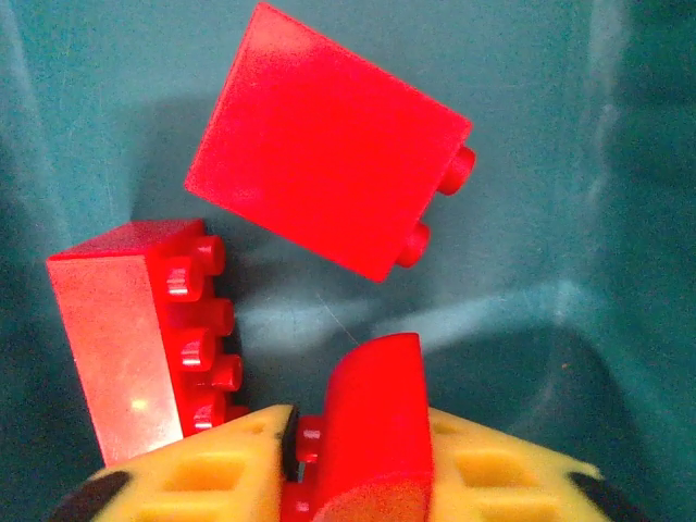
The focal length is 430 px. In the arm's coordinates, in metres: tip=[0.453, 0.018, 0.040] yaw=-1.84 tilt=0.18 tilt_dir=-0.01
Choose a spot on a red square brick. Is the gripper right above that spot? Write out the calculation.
Red square brick: pixel (327, 178)
Going straight down, the gripper lands at: (354, 366)
Error right in the image ≈ -0.003 m
Error up in the image ≈ 0.054 m
Image right, in the arm's axes = (cos(yaw), sin(yaw)) = (cos(-1.84), sin(-1.84)) = (-0.266, -0.964)
Image up, in the arm's axes = (-sin(yaw), cos(yaw)) = (0.964, -0.266)
Move = error right × image right + error up × image up = -0.003 × (-0.266, -0.964) + 0.054 × (0.964, -0.266) = (0.053, -0.011) m
Goal = tip + move = (0.453, 0.018) + (0.053, -0.011) = (0.506, 0.007) m
Distance to move = √(0.053² + (-0.011)²) = 0.054 m
Lined up (within 0.02 m)? 0.054 ≥ 0.02, so no
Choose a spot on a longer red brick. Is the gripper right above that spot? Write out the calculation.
Longer red brick: pixel (120, 337)
Going straight down, the gripper lands at: (354, 366)
Error right in the image ≈ -0.044 m
Error up in the image ≈ 0.024 m
Image right, in the arm's axes = (cos(yaw), sin(yaw)) = (cos(-1.84), sin(-1.84)) = (-0.266, -0.964)
Image up, in the arm's axes = (-sin(yaw), cos(yaw)) = (0.964, -0.266)
Move = error right × image right + error up × image up = -0.044 × (-0.266, -0.964) + 0.024 × (0.964, -0.266) = (0.035, 0.036) m
Goal = tip + move = (0.453, 0.018) + (0.035, 0.036) = (0.488, 0.054) m
Distance to move = √(0.035² + 0.036²) = 0.050 m
Lined up (within 0.02 m)? 0.050 ≥ 0.02, so no
